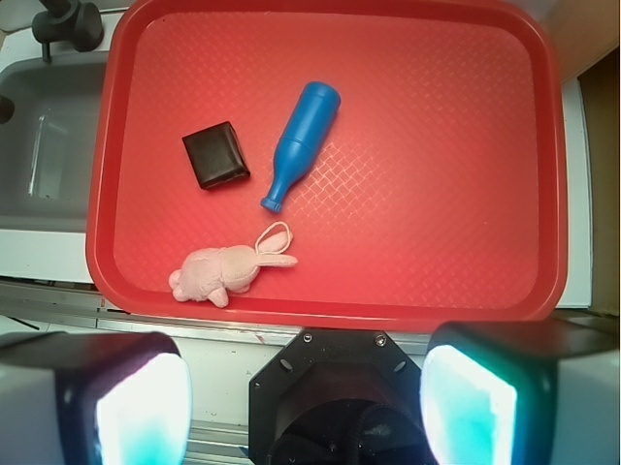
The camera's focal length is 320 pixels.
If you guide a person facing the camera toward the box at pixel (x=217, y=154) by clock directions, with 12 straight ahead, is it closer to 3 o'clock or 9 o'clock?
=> 3 o'clock
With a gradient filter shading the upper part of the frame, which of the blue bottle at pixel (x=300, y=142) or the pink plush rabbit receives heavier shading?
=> the blue bottle
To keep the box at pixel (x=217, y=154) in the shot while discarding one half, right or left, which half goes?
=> right
